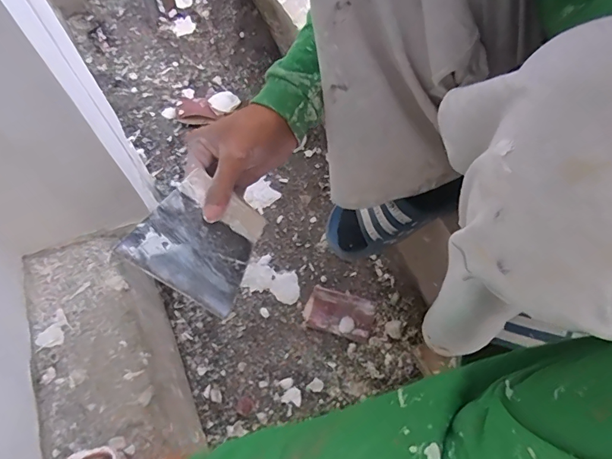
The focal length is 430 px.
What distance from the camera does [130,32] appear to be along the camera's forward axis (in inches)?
44.24

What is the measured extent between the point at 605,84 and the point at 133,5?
50.67 inches

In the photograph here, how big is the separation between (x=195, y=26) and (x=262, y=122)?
902mm

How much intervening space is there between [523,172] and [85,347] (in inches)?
24.06

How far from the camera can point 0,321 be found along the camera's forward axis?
0.504 metres

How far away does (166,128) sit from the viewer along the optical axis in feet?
3.292

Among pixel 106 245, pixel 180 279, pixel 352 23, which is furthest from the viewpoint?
pixel 106 245

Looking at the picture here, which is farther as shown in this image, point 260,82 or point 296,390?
point 260,82

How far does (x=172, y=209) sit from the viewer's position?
370mm

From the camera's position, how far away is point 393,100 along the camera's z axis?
1.247 feet

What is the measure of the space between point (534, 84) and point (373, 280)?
70.0cm

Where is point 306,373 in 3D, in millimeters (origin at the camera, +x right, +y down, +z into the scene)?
(1, 254, 763)

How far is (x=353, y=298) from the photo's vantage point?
796mm

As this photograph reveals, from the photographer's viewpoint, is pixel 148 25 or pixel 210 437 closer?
pixel 210 437

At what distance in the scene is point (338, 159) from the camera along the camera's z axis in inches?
17.87

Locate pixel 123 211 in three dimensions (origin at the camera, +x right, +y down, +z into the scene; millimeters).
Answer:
(-276, -27, 653)

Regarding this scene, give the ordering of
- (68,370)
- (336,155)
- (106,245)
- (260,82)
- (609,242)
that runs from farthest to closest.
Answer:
(260,82) > (106,245) > (68,370) > (336,155) > (609,242)

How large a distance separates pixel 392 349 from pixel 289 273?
24.3 centimetres

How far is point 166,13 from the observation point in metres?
1.138

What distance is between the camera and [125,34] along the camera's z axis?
3.669 feet

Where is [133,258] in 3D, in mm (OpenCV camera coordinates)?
(-140, 23, 350)

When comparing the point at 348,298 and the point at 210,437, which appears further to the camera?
the point at 348,298

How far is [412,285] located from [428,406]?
20.27 inches
